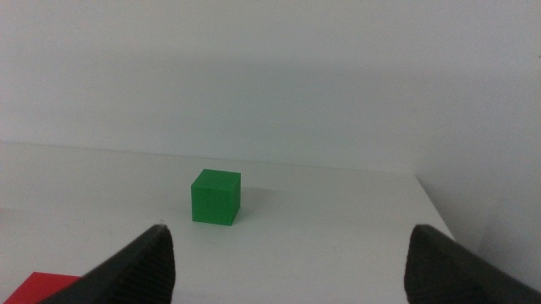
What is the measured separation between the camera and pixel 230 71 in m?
0.599

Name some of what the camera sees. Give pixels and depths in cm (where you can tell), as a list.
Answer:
- green cube (215, 196): 46.8 cm
- red cube (46, 288)

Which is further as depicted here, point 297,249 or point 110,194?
point 110,194

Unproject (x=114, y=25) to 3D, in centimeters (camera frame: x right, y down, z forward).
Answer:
(-22.6, -19.3, 57.7)

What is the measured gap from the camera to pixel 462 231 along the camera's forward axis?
69.1 cm

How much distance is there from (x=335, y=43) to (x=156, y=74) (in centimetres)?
28.1

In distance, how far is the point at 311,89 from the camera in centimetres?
60.8

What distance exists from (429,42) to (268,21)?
9.55 inches

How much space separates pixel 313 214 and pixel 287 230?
0.057m

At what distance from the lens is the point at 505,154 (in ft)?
2.067

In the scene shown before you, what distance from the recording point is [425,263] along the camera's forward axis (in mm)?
106

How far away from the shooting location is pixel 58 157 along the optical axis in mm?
627

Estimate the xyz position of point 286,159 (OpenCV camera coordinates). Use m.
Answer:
(0.038, 0.009, 0.658)

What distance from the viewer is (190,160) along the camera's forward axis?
647 mm

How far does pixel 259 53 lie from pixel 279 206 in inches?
9.30

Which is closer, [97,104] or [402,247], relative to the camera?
[402,247]

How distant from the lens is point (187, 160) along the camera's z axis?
0.643 m

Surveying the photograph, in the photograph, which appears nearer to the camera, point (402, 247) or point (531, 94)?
point (402, 247)
